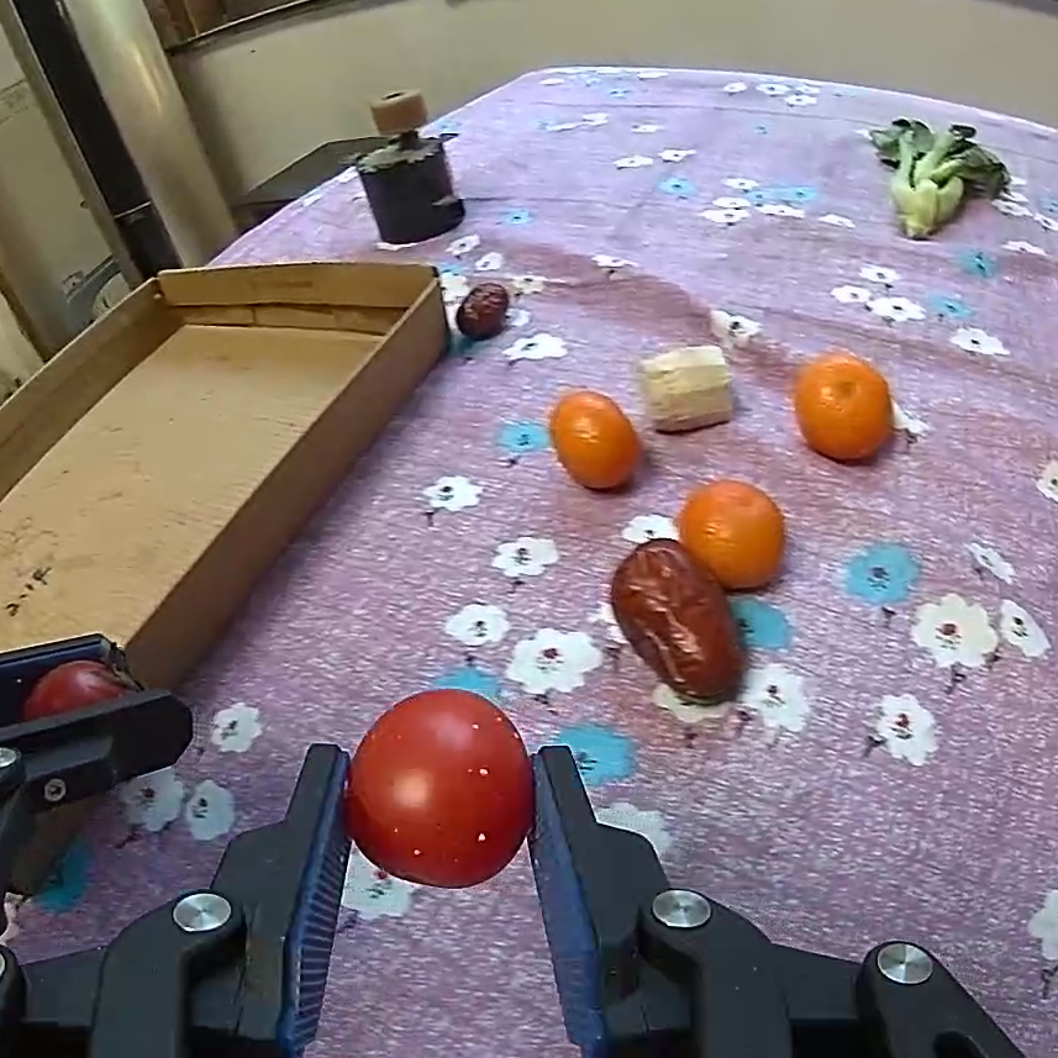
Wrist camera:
How far into the scene is the big red date located at [670, 610], counting from the camera? Roughly is fine. Write numbers in words. Answer: eight inches
Width across the big red date located at [670, 610], please. Roughly is fine. Write numbers in words. Answer: one inch
depth from camera for the orange located at [732, 527]
Roughly is fine. Write numbers in words. Answer: eight inches
